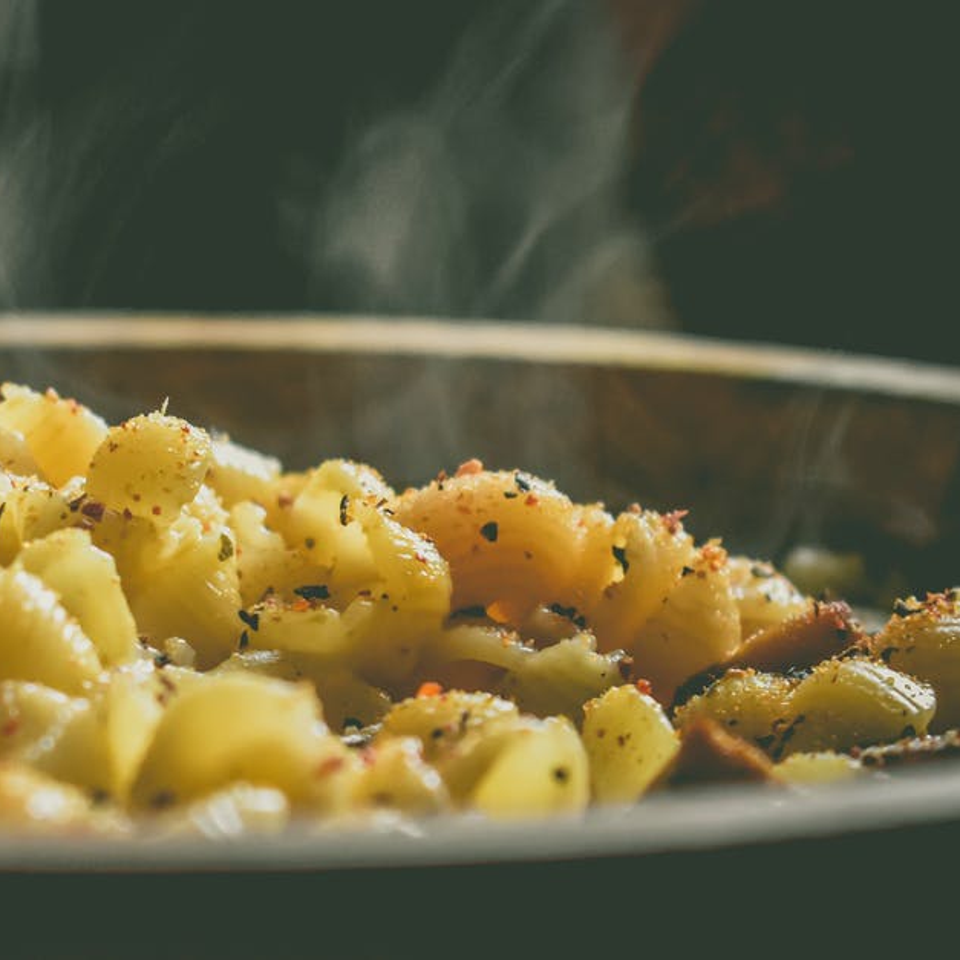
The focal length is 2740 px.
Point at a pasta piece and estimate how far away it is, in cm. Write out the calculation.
Location: (241, 743)
Opposite edges: (149, 749), (334, 740)
Size in pixels = √((334 - 149)² + (749 - 740)²) = 185 px
Actual size ≈ 2.5 cm
Distance from the camera = focal length · actual size / size in pixels = 2740 · 2.5 / 185 = 37.0 cm
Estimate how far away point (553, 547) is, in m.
0.499
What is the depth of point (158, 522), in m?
0.469
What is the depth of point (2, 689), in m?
0.403
